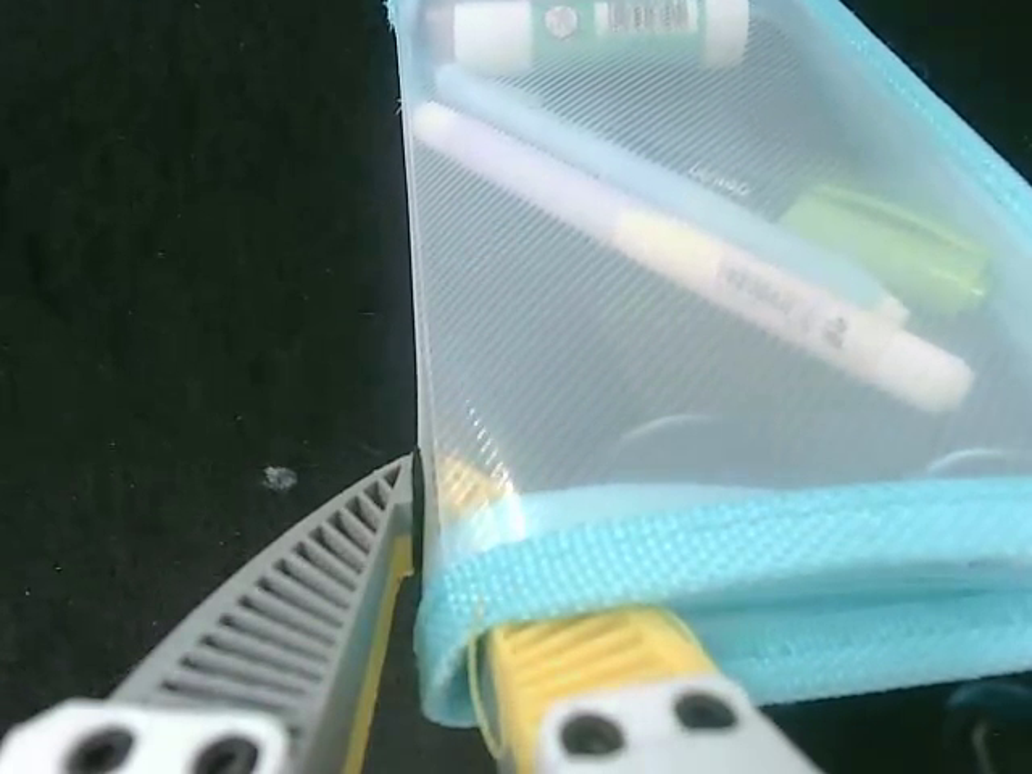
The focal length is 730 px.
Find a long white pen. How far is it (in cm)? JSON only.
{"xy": [750, 289], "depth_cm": 17.9}
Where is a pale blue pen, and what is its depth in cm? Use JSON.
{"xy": [492, 104], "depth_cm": 23.2}
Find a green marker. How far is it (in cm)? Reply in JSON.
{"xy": [937, 273], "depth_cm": 17.9}
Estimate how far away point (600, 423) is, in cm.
14.9
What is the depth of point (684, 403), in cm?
15.4
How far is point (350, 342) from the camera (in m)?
0.27
